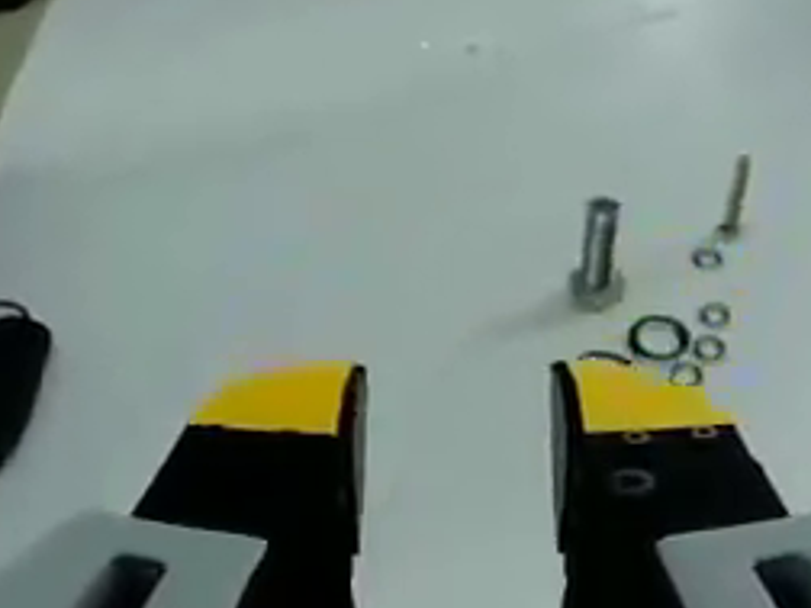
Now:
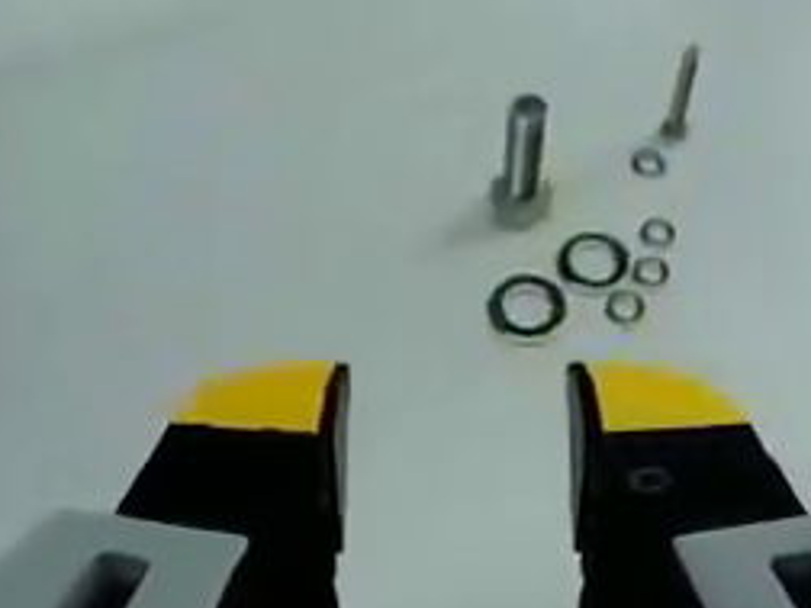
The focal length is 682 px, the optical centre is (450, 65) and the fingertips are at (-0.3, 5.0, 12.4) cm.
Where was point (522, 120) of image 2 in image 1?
[598, 217]
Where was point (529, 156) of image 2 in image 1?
[603, 249]
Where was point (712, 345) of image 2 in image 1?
[759, 409]
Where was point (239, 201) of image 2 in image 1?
[341, 286]
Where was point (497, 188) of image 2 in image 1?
[574, 278]
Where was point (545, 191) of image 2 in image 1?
[618, 280]
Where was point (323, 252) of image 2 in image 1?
[417, 331]
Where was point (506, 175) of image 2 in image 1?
[583, 267]
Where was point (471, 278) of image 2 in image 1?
[550, 353]
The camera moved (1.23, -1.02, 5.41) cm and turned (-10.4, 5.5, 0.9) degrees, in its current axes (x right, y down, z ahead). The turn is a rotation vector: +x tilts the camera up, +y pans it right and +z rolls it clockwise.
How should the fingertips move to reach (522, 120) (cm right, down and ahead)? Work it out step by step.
Same point in image 1: (598, 217)
Lens distortion: too large to triangulate
Depth by eye ≈ 29.9 cm
Right of the camera = (x - centre x) × depth / focal length = (522 - 450) × 29.9 / 682 = 3.2 cm
Down from the camera = (y - centre y) × depth / focal length = (120 - 65) × 29.9 / 682 = 2.4 cm
Offset = (right, down, depth) - fingertips = (3.2, 2.4, 29.9) - (-0.3, 5.0, 12.4) = (3.5, -2.6, 17.5) cm
Between the fingers? no
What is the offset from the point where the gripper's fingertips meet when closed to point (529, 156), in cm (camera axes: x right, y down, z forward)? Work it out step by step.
Same point in image 1: (603, 249)
Lens distortion: too large to triangulate
Depth by eye ≈ 31.0 cm
Right of the camera = (x - centre x) × depth / focal length = (529 - 450) × 31.0 / 682 = 3.6 cm
Down from the camera = (y - centre y) × depth / focal length = (156 - 65) × 31.0 / 682 = 4.1 cm
Offset = (right, down, depth) - fingertips = (3.6, 4.1, 31.0) - (-0.3, 5.0, 12.4) = (3.9, -0.9, 18.6) cm
Between the fingers? no
